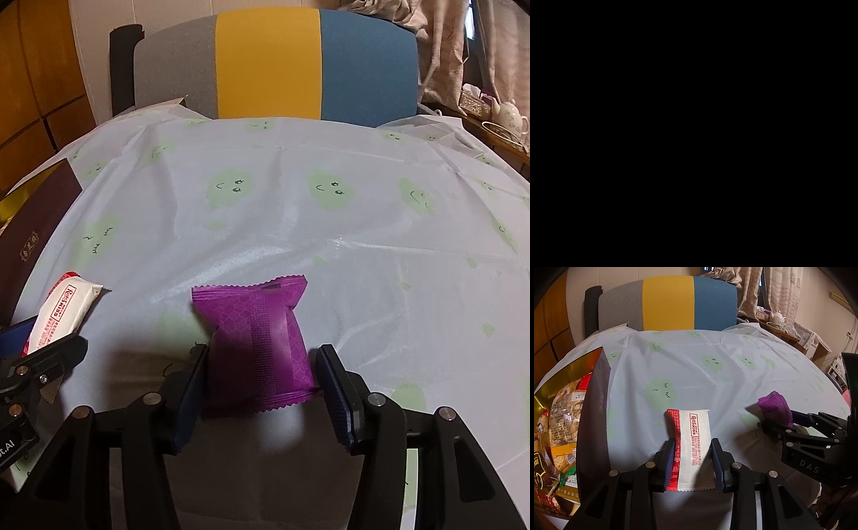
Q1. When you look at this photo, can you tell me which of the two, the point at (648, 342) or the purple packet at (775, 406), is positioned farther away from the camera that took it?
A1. the point at (648, 342)

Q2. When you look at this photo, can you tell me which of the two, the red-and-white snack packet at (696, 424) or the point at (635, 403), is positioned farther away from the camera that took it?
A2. the point at (635, 403)

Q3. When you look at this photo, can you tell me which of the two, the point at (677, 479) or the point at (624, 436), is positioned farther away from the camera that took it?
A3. the point at (624, 436)

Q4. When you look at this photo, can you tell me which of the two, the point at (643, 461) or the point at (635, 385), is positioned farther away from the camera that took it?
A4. the point at (635, 385)

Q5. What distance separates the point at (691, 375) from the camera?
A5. 21 cm

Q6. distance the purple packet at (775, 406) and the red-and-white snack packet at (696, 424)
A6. 11 cm

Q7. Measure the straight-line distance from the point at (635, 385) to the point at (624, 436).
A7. 9 cm

